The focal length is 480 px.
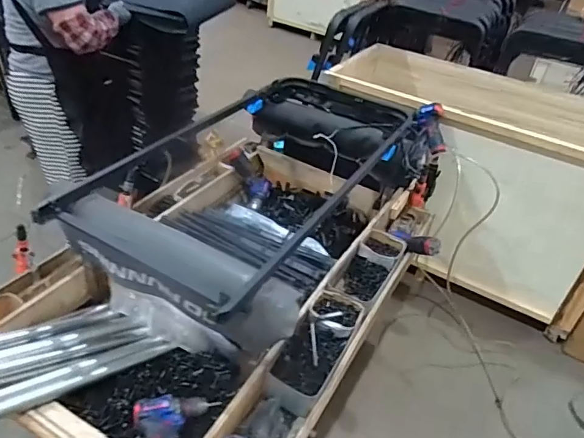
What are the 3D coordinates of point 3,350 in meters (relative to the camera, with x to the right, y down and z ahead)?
(-0.601, 0.274, 0.995)

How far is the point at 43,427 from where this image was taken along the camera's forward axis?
2.960ft

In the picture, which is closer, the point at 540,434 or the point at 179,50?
the point at 540,434

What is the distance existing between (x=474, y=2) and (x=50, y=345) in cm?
231.4

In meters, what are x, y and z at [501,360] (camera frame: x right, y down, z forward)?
(0.801, 0.541, 1.856)

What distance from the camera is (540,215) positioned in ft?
6.132

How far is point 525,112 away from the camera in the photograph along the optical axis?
218.0cm

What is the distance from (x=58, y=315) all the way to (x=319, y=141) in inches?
37.15

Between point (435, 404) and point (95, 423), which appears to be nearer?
point (95, 423)

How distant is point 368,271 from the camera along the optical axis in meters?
1.365

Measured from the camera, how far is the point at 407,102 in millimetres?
1986

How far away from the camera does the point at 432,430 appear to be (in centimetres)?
190.0

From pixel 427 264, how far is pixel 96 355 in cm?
157.2

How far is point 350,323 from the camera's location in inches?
45.93

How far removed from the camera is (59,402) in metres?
0.970

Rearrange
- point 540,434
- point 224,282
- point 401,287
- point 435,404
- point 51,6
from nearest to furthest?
1. point 224,282
2. point 51,6
3. point 540,434
4. point 435,404
5. point 401,287

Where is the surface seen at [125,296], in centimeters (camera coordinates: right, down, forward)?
(-41.3, 19.2, 118.5)

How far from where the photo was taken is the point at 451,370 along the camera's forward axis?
195.9 cm

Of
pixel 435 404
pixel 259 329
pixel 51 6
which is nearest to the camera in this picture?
pixel 259 329

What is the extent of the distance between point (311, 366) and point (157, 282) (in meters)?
0.384

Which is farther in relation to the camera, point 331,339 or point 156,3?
point 156,3

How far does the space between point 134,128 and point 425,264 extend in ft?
4.973

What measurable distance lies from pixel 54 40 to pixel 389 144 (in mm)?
1147
